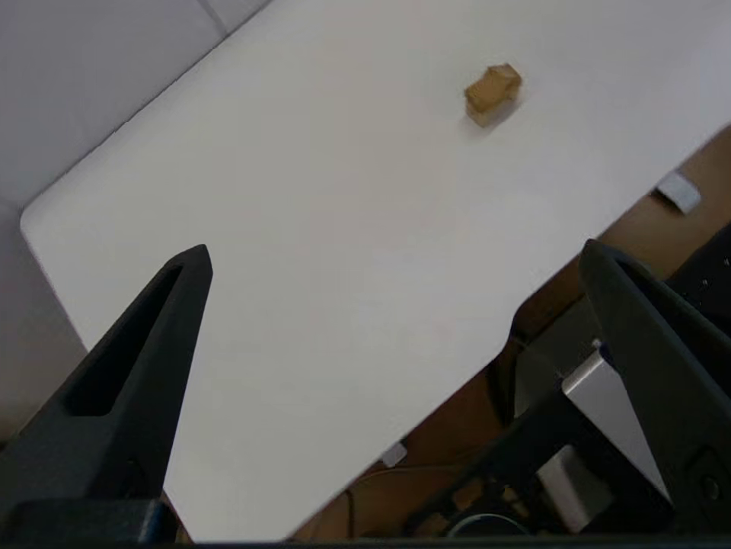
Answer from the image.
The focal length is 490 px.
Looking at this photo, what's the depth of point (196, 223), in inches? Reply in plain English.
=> Point (196, 223) appears at a camera distance of 25.4 in.
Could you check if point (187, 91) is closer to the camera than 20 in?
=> no
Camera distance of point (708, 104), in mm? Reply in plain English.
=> From where the picture was taken, point (708, 104) is about 553 mm away.
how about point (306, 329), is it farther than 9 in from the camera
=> yes
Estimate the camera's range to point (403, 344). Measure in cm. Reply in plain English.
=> From the viewpoint of this photo, point (403, 344) is 54.7 cm away.
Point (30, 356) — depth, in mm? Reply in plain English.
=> The z-distance from the camera to point (30, 356) is 1005 mm.
